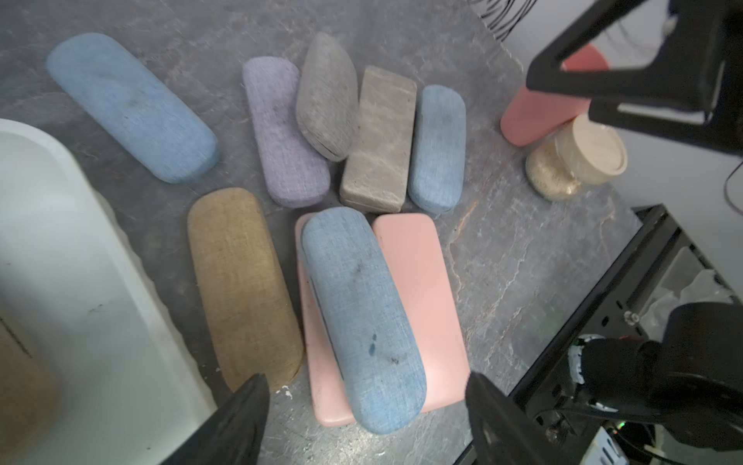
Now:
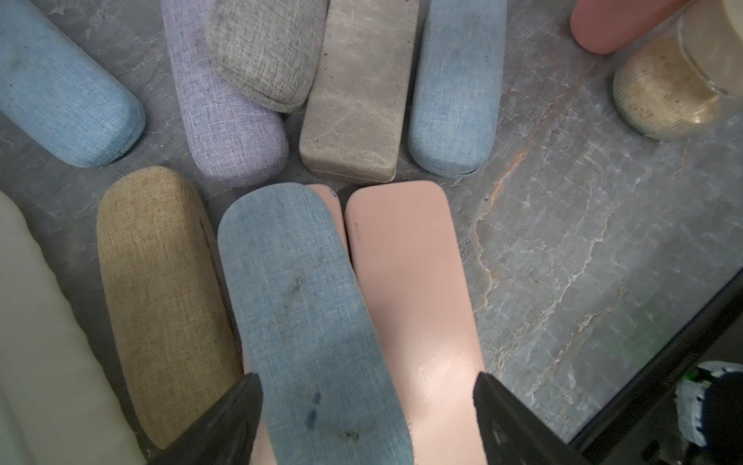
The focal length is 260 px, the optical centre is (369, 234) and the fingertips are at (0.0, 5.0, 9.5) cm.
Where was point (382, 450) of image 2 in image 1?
[410, 372]
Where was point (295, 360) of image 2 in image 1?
[361, 313]
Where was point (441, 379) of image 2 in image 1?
[436, 342]
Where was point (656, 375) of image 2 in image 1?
[557, 346]
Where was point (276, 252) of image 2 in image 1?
[345, 247]
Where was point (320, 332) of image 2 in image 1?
[373, 298]
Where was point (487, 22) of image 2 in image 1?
[455, 121]
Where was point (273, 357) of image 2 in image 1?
[348, 311]
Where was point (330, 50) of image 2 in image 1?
[362, 125]
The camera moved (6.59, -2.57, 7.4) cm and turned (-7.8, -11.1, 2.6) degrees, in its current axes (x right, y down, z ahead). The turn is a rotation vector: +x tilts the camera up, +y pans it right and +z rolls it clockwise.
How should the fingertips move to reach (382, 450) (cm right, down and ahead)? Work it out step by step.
Same point in image 1: (410, 372)
Lens distortion: small
Corrected for the turn = (410, 372) rotated by (7.8, 11.1, -2.6) degrees = (465, 332)
Shift in y = 332 − 450 = -118 px
Pixels from centre = 332 − 234 = 98 px
Depth = (focal length × move down − pixels from centre × move ahead) / shift = (260 × (-2.57) − 98 × 7.4) / (-118) = (-668.2 − 725.2) / (-118) = -1393.4 / (-118) = 11.8 cm
Right of the camera ≈ 0.6 cm
Down from the camera ≈ 9.2 cm
Offset = (right, down, depth) − fingertips = (0.6, 9.2, 11.8) − (0.0, 5.0, 9.5) = (0.6, 4.2, 2.3) cm
If I closed now, would that point be between the fingertips? no
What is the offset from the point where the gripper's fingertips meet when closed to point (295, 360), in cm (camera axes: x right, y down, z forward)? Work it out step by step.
Same point in image 1: (361, 313)
Lens distortion: small
Corrected for the turn = (361, 313) rotated by (7.8, 11.1, -2.6) degrees = (414, 276)
Shift in x = 414 − 295 = 119 px
Pixels from centre = 414 − 369 = 45 px
Depth = (focal length × move right − pixels from centre × move ahead) / shift = (260 × 6.59 − 45 × 7.4) / 119 = (1713.4 − 333) / 119 = 1380.4 / 119 = 11.6 cm
Right of the camera ≈ -3.3 cm
Down from the camera ≈ 5.2 cm
Offset = (right, down, depth) − fingertips = (-3.3, 5.2, 11.6) − (0.0, 5.0, 9.5) = (-3.3, 0.2, 2.1) cm
If I closed now, would that point be between the fingertips? no
